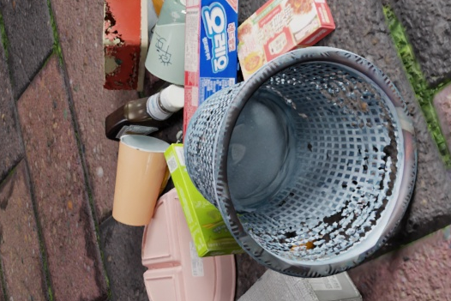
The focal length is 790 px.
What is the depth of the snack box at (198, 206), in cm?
103.9
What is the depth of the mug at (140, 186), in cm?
117.0
